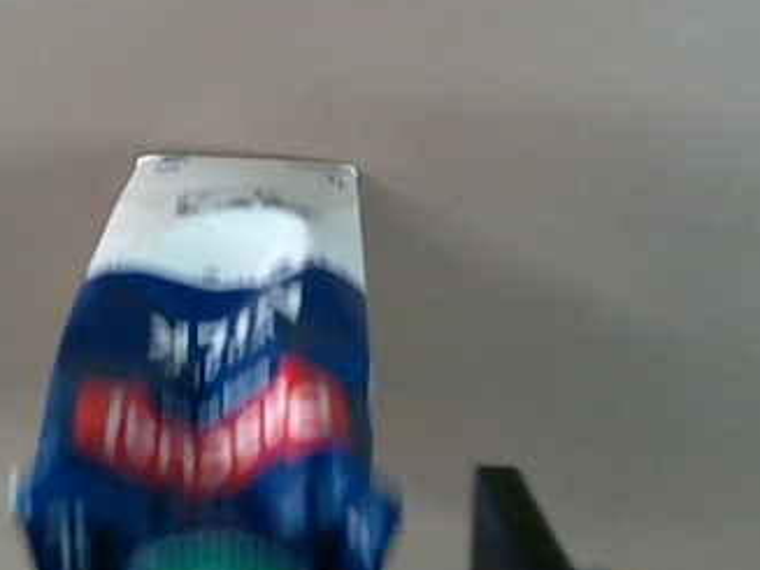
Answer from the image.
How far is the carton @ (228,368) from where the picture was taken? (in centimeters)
approximately 16.6 cm
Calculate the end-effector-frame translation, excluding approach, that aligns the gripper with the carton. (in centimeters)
0.1 cm to the right, 2.1 cm up
